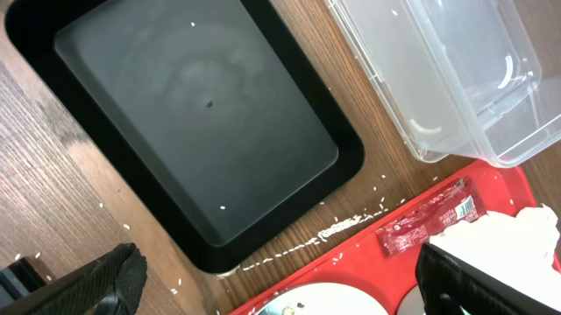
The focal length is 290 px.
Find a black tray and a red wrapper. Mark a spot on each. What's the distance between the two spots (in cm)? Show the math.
Black tray: pixel (272, 152), depth ≈ 29.4 cm
Red wrapper: pixel (454, 205), depth ≈ 31.9 cm
Offset in the image plane ≈ 21.3 cm
Depth offset = 31.9 − 29.4 = 2.5 cm
Total distance = √(offset in the image plane² + depth offset²) = √(21.3² + 2.5²) = 21.4 cm
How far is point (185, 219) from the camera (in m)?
0.28
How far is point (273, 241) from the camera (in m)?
0.30
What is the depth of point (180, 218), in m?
0.28
